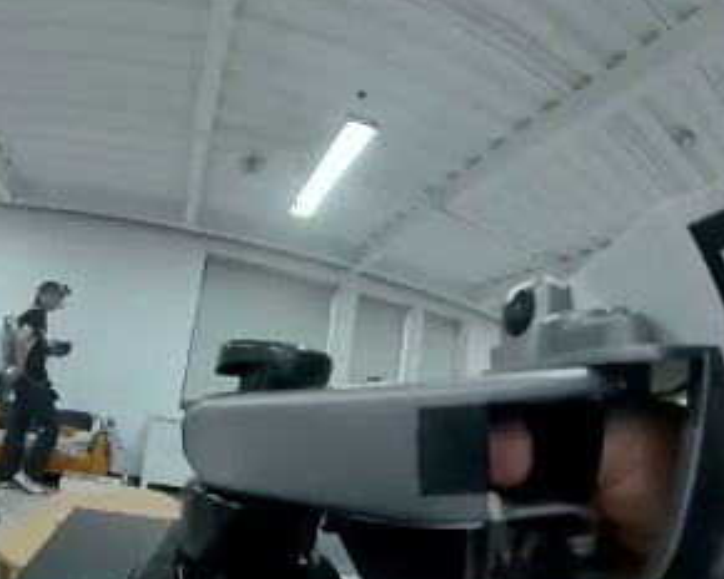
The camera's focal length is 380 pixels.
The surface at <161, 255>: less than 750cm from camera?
Yes.
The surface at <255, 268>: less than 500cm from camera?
Yes.
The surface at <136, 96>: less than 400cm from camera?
Yes.
